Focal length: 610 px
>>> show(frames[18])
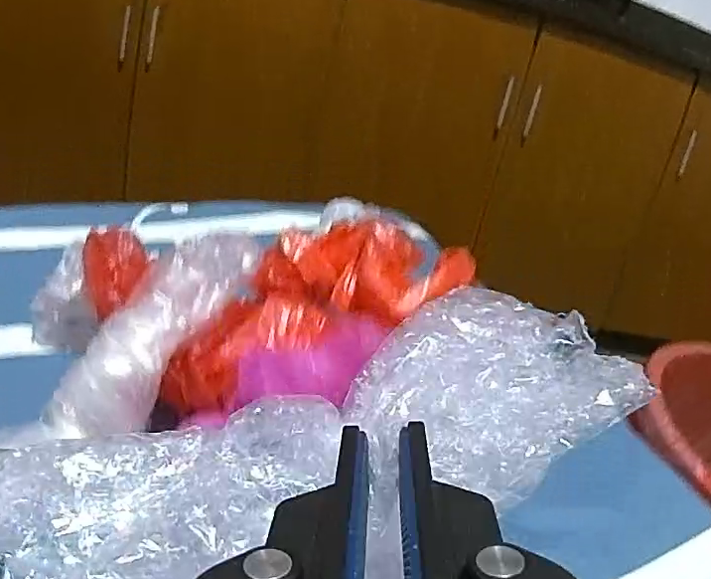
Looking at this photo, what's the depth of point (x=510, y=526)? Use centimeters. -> 28.8 cm
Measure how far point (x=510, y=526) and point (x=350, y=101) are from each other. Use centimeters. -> 100.0 cm
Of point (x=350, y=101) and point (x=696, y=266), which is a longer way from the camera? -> point (x=696, y=266)
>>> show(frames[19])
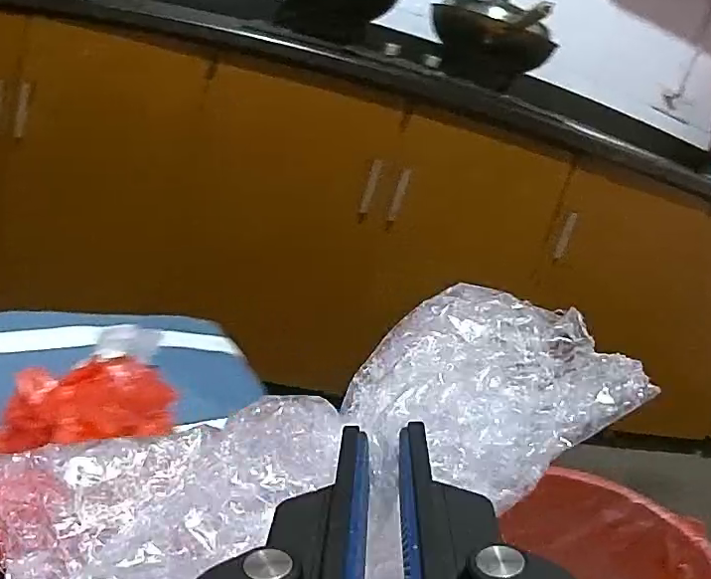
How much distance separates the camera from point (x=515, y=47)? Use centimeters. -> 129.1 cm
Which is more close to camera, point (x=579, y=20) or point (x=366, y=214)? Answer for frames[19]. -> point (x=366, y=214)
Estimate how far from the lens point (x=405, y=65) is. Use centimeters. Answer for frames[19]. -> 118.8 cm
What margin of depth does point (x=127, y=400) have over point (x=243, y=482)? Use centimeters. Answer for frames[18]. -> 11.8 cm
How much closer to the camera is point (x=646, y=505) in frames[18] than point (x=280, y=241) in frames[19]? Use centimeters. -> 89.5 cm
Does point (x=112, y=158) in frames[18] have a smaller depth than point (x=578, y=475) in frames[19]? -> no
